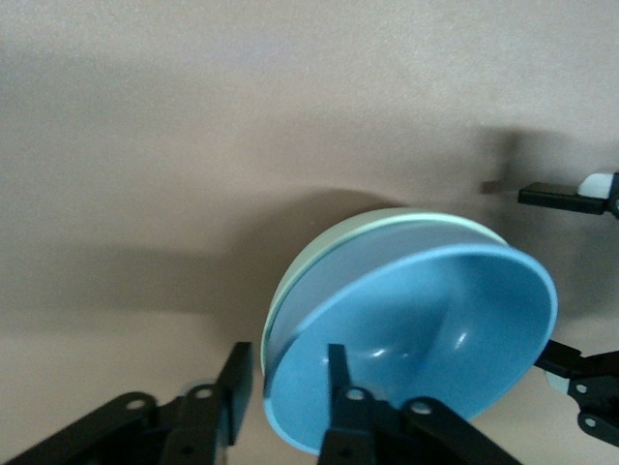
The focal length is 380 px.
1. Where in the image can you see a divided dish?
Can't see any divided dish
2. If I want the fingers aimed exactly at the green bowl seen at column 319, row 254, how do I shift them without going forward? A rough figure will do. Say it as you would aloud.
One inch right; two inches up
